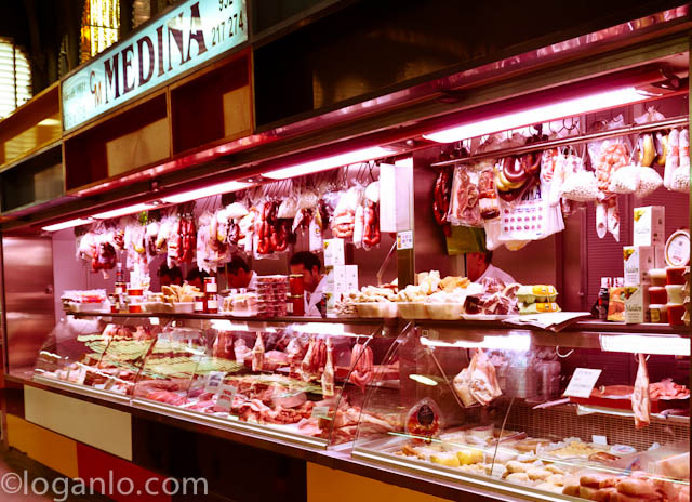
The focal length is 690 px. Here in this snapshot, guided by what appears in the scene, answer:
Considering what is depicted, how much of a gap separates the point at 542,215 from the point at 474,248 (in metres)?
0.55

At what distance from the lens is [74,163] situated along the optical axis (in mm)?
6059

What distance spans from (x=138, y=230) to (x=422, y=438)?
4338 mm

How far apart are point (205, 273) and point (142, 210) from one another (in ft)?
6.70

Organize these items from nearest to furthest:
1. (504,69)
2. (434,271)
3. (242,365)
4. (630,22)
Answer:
1. (630,22)
2. (504,69)
3. (434,271)
4. (242,365)

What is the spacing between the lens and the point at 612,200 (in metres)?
3.26

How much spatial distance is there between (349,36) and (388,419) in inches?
79.2

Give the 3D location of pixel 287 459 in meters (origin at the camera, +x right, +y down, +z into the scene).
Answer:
(-0.31, 1.10, 3.64)

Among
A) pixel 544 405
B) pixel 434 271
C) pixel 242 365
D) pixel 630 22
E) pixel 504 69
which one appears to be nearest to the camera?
pixel 630 22

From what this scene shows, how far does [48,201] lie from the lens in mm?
6488

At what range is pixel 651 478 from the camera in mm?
2424

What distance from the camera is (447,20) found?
3.10 m

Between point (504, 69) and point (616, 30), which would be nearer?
point (616, 30)

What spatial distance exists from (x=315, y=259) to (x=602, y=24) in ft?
14.5

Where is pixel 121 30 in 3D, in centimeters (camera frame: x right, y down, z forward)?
(-194, -190, 592)

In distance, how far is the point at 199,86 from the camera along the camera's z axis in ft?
15.1

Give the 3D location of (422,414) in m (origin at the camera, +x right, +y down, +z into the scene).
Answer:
(0.36, 0.78, 3.28)

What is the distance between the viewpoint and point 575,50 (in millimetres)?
2326

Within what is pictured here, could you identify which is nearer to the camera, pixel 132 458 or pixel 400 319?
pixel 400 319

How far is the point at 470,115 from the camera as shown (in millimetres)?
2926

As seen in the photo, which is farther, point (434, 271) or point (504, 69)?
point (434, 271)

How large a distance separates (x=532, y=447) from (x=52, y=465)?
4742 millimetres

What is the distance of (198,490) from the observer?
14.5ft
